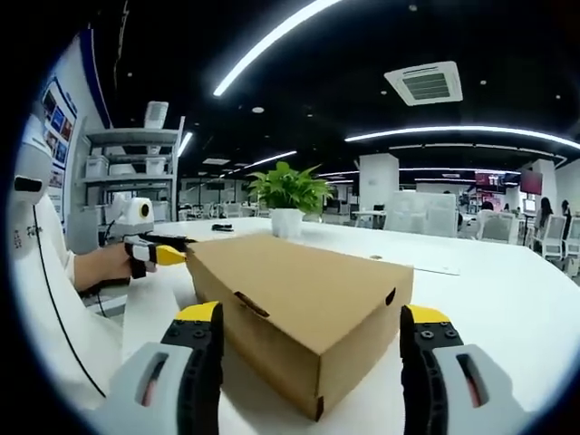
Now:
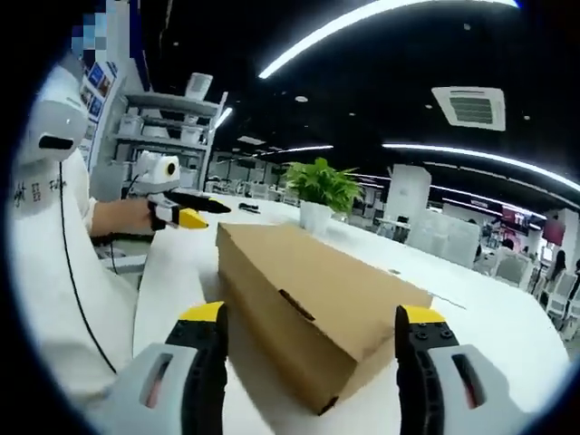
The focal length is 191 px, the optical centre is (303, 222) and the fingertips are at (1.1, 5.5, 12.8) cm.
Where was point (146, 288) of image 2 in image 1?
[129, 323]
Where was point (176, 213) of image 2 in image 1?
[153, 251]
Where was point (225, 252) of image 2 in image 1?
[197, 273]
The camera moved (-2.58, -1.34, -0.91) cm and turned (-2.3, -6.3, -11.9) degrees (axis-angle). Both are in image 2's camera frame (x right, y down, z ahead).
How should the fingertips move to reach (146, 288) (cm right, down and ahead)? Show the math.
In image 1: (129, 323)
Lens distortion: too large to triangulate
Estimated depth: about 19.7 cm
Right of the camera: about -23.3 cm
Down from the camera: about 9.7 cm
Offset = (right, down, depth) - fingertips = (-23.3, 9.7, 19.7) - (1.1, 5.5, 12.8) = (-24.4, 4.2, 6.9) cm
Would closing now pinch that exact spot? no
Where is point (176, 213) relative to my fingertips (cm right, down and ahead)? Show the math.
In image 1: (153, 251)
Lens distortion: too large to triangulate
Estimated depth: about 24.8 cm
Right of the camera: about -19.8 cm
Down from the camera: about -1.5 cm
Offset = (right, down, depth) - fingertips = (-19.8, -1.5, 24.8) - (1.1, 5.5, 12.8) = (-20.9, -7.0, 12.0) cm
Would closing now pinch that exact spot? no
